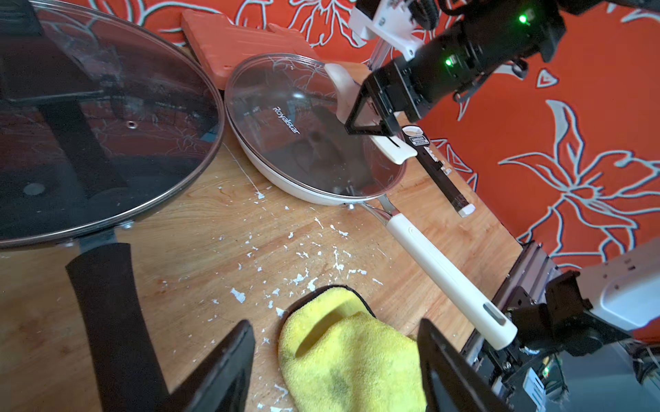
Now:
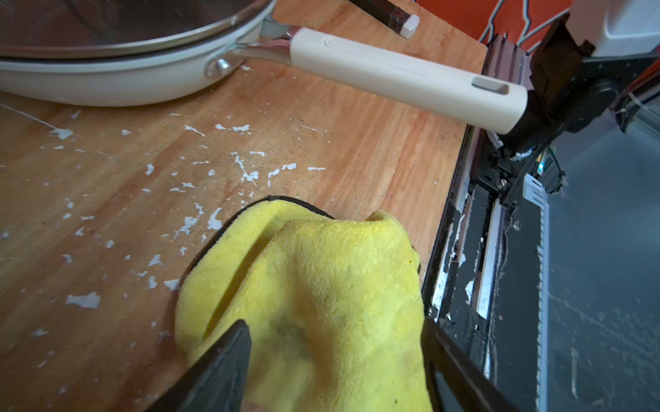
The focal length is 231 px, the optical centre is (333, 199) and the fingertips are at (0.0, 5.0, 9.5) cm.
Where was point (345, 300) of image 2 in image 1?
[383, 380]
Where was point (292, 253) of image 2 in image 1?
[359, 333]
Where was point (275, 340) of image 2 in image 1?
[329, 383]
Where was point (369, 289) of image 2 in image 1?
[398, 383]
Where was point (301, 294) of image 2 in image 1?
[356, 362]
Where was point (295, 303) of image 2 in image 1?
[350, 366]
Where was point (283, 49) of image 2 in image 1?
[385, 217]
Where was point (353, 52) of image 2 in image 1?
[423, 244]
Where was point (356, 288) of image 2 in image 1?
[392, 377]
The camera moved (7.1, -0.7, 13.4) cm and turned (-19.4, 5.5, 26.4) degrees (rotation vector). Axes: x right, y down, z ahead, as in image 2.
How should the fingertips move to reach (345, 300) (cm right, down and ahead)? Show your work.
Match in image 1: (383, 380)
Lens distortion: small, but non-square pixels can throw off triangulation
Depth: about 14.3 cm
Right of the camera: about 0.7 cm
Down from the camera: about 5.9 cm
From the fingertips = (right, down, depth) - fingertips = (0.7, 5.9, 14.3) - (0.0, 5.0, 9.5) = (0.7, 0.9, 4.8) cm
Would the fingertips close on that exact spot? no
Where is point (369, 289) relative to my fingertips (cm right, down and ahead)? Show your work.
Match in image 1: (398, 383)
Lens distortion: small, but non-square pixels can throw off triangulation
Depth: about 15.0 cm
Right of the camera: about 2.3 cm
Down from the camera: about 5.5 cm
From the fingertips = (right, down, depth) - fingertips = (2.3, 5.5, 15.0) - (0.0, 5.0, 9.5) = (2.3, 0.5, 5.5) cm
Would the fingertips close on that exact spot? no
